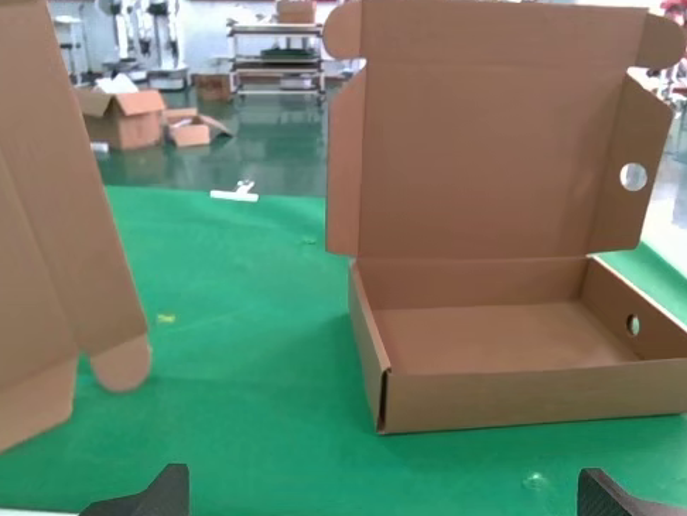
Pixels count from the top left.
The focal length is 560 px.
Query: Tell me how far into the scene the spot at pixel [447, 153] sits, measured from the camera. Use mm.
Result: 450 mm
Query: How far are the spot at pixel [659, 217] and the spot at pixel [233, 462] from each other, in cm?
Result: 266.1 cm
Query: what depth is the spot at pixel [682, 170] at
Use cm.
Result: 315.2 cm
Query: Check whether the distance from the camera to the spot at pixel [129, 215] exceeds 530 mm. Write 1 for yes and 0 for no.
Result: 1
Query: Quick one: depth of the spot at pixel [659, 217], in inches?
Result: 98.2 in
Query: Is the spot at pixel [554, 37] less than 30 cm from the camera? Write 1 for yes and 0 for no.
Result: 0
